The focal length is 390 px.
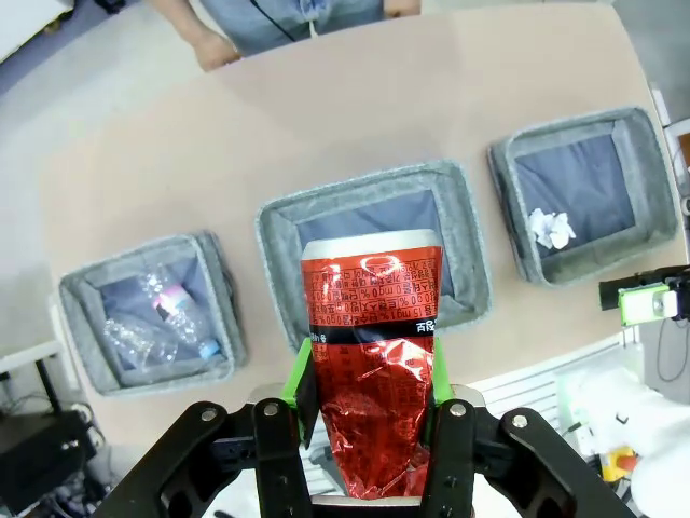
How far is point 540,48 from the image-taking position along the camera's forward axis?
1.761 feet

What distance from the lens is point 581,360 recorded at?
70.7cm

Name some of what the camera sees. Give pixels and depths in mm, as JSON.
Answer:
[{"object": "crumpled red aluminium can", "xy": [372, 357], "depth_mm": 120}]

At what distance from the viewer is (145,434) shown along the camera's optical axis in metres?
0.625

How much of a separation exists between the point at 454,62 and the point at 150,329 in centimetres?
65.9

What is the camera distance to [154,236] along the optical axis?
59.2 cm

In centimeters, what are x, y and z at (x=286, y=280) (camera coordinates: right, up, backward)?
(-9.2, -2.3, -56.9)

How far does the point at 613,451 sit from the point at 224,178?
0.958 metres

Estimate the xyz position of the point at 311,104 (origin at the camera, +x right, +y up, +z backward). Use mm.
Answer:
(-58, 245, -566)

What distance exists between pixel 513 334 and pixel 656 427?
0.321m

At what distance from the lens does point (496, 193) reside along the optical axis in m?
0.561

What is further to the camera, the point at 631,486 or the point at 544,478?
the point at 631,486

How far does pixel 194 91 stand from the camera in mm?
572

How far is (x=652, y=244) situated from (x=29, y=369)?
2401 millimetres

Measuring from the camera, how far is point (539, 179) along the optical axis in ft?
1.791

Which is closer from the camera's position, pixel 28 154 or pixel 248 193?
pixel 248 193

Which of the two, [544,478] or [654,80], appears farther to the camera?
[654,80]

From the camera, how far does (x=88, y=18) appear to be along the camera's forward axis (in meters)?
1.466
